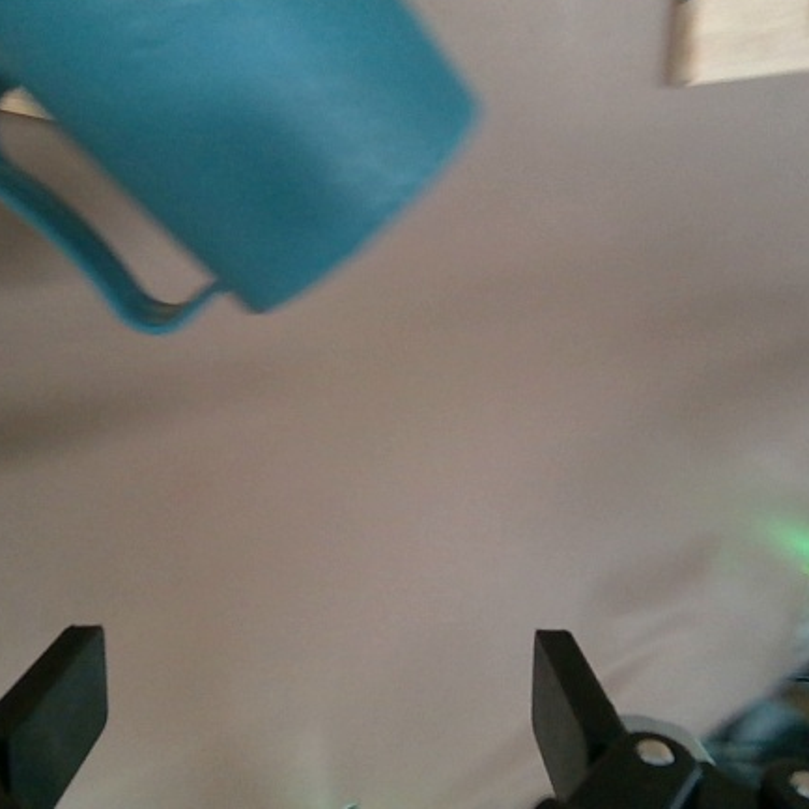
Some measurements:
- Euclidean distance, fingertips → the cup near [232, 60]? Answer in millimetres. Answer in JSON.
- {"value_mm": 138}
